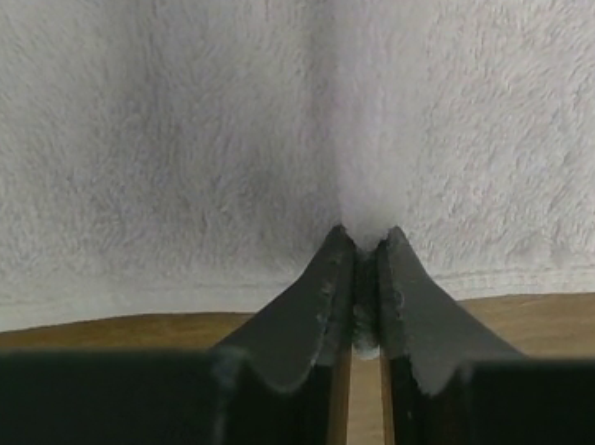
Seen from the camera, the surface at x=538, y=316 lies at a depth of 0.158 m.
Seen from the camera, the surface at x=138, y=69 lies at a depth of 0.139 m.
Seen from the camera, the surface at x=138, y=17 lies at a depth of 0.135 m.
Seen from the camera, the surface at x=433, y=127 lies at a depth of 0.140 m.
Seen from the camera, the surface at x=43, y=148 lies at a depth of 0.143 m.
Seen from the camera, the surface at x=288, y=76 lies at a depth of 0.140 m.
